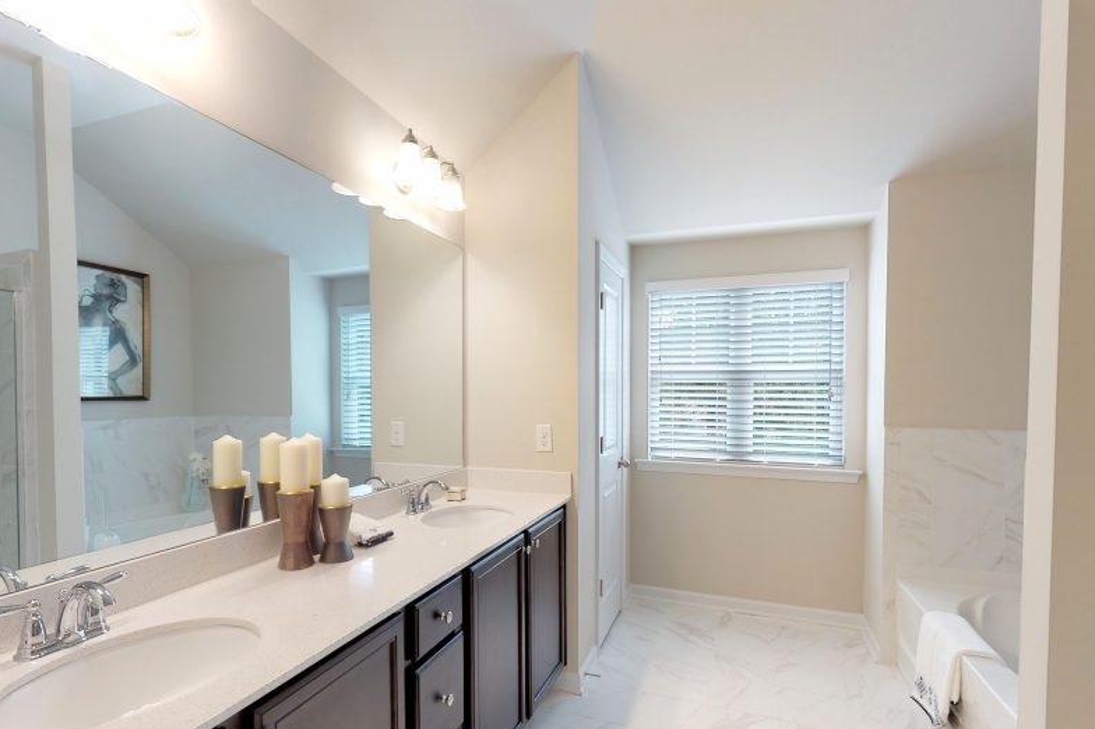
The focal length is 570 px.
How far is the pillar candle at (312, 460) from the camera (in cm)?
162.6
